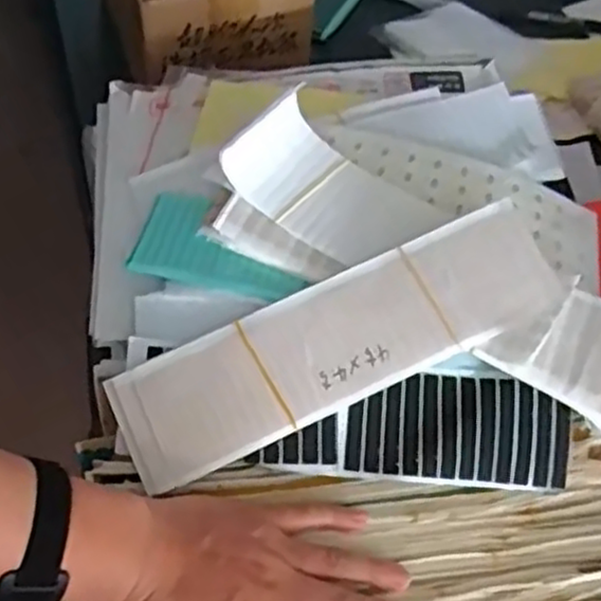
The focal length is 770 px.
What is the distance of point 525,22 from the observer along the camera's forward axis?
885 millimetres

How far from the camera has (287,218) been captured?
528 mm

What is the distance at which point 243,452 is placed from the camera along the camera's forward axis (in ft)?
1.575

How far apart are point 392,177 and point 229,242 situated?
13.6 centimetres

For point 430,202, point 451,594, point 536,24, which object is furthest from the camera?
point 536,24

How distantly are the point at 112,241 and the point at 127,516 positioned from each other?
21.2cm

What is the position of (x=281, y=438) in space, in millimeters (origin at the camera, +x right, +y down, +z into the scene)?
(-12, 88, 487)

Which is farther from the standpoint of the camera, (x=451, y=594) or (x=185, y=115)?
(x=185, y=115)

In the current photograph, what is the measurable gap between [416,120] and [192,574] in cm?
37.0

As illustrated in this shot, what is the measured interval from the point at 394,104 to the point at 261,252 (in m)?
0.180

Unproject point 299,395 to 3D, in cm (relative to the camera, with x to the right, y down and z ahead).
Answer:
(-0.1, 6.0, 48.5)

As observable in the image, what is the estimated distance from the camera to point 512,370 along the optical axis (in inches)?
19.51

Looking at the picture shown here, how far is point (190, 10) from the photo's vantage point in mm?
645

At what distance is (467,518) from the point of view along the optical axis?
0.492 meters

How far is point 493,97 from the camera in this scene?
60.8cm

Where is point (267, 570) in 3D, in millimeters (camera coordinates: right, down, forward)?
(-19, 155, 440)

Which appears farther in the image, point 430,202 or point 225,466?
point 430,202

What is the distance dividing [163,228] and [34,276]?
4.588ft

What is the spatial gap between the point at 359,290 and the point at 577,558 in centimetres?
21.4

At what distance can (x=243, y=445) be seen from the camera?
1.575 feet

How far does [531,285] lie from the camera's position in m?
0.503

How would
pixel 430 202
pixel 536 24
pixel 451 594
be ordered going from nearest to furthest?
pixel 451 594
pixel 430 202
pixel 536 24

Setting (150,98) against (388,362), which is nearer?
(388,362)
